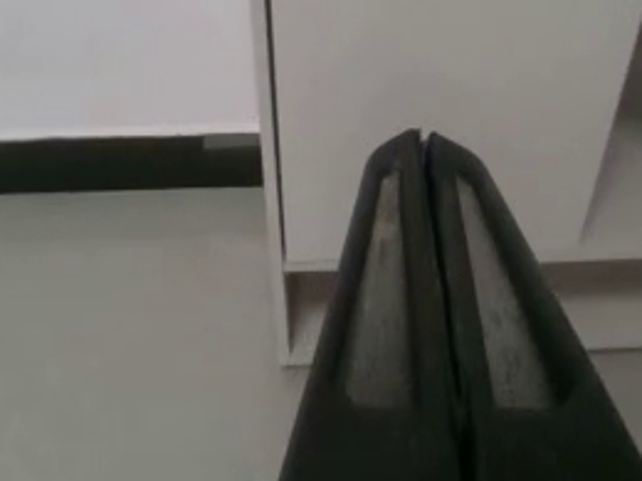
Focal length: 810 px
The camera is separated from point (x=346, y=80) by 48.8 centimeters.
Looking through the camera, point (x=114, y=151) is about 84.0 centimeters away.
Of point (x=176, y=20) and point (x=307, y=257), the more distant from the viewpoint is point (x=176, y=20).
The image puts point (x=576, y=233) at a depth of 60.9 centimeters.
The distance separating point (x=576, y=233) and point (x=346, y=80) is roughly 23.6 centimeters.
